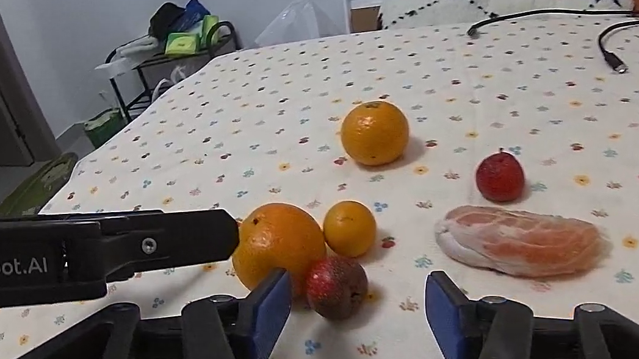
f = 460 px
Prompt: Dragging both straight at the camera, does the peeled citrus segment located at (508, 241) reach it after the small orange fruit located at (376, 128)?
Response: no

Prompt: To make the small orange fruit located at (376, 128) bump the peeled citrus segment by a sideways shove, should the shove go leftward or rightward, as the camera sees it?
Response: rightward

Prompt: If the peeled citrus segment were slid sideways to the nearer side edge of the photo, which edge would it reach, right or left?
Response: right

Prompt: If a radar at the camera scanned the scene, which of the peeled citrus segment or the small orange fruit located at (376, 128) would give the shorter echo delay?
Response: the peeled citrus segment

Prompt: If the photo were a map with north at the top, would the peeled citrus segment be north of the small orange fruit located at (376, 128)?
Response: no

